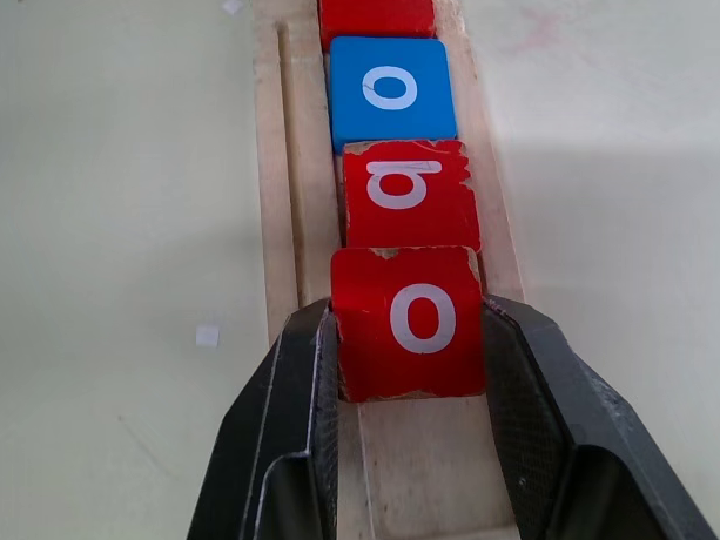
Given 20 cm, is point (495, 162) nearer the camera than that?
Yes.

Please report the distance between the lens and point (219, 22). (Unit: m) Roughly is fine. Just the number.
0.13

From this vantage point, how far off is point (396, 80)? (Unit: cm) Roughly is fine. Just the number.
12

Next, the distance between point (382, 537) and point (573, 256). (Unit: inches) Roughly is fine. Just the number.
3

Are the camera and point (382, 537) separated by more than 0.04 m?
Yes.

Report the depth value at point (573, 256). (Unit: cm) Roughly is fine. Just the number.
12

